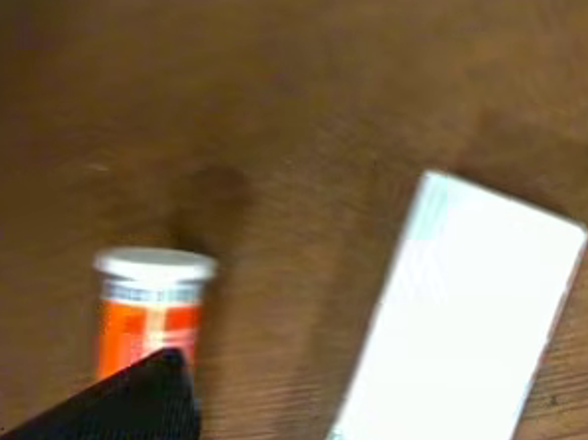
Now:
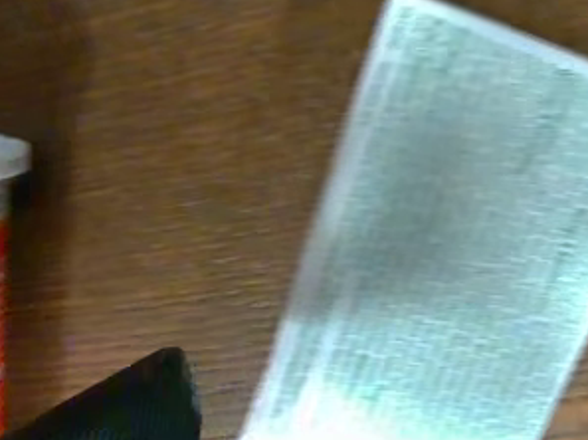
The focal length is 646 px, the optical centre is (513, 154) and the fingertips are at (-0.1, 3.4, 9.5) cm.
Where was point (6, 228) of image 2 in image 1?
[199, 310]
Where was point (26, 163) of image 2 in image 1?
[213, 271]
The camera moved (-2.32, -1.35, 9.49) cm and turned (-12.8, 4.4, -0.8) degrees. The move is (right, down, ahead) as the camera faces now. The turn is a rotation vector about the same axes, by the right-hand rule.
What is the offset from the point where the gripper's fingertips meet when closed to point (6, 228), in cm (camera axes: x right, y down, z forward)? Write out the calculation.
Match in image 1: (199, 310)
Lens distortion: small
Without the rotation = (199, 310) rotated by (12.8, -4.4, 0.8) degrees = (144, 161)
Parallax in x = 144 - 6 = 138 px
Pixels from centre = 144 - 513 = -369 px
Depth = (focal length * move right - pixels from centre * move ahead) / parallax = (646 * (-2.32) - (-369) * 9.49) / 138 = (-1498.72 - (-3501.81)) / 138 = 2003.09 / 138 = 14.5 cm
Right of the camera ~ -11.6 cm
Down from the camera ~ 1.7 cm
From the fingertips = (right, down, depth) - fingertips = (-11.6, 1.7, 14.5) - (-0.1, 3.4, 9.5) = (-11.5, -1.7, 5.0) cm
Between the fingers? no
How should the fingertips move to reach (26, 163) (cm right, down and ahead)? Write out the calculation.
Match in image 1: (213, 271)
Lens distortion: small
Without the rotation = (213, 271) rotated by (12.8, -4.4, 0.8) degrees = (155, 122)
Parallax in x = 155 - 26 = 129 px
Pixels from centre = 155 - 513 = -358 px
Depth = (focal length * move right - pixels from centre * move ahead) / parallax = (646 * (-2.32) - (-358) * 9.49) / 129 = (-1498.72 - (-3397.42)) / 129 = 1898.7 / 129 = 14.7 cm
Right of the camera = (x - centre x) * depth / focal length = (26 - 513) * 14.7 / 646 = -11.1 cm
Down from the camera = (y - centre y) * depth / focal length = (163 - 154) * 14.7 / 646 = 0.2 cm
From the fingertips = (right, down, depth) - fingertips = (-11.1, 0.2, 14.7) - (-0.1, 3.4, 9.5) = (-11.0, -3.2, 5.2) cm
Between the fingers? no
